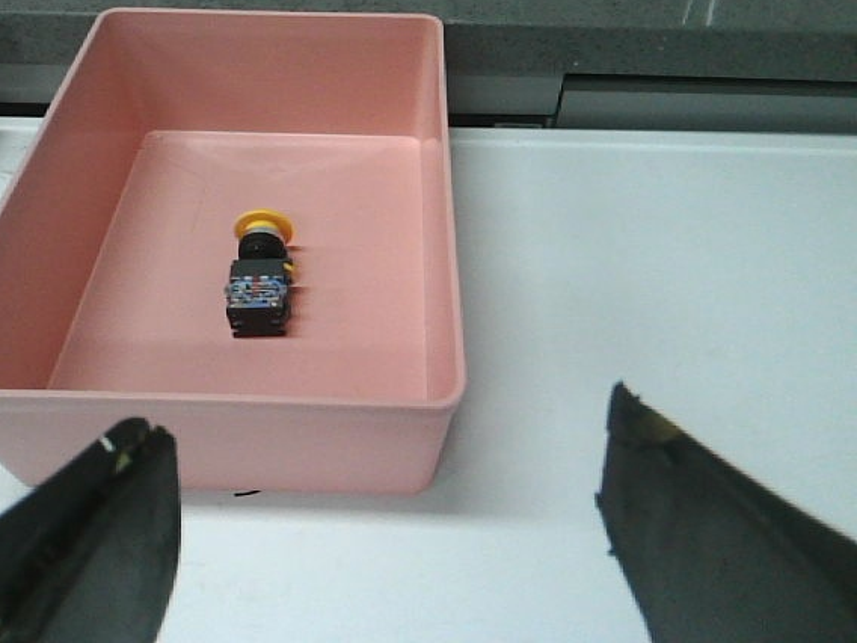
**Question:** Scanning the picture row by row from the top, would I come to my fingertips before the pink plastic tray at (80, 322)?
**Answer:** no

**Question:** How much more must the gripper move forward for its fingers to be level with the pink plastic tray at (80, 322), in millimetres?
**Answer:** 318

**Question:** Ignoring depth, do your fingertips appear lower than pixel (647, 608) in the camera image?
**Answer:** no

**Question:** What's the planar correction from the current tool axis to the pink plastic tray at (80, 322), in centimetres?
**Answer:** left 18, down 12

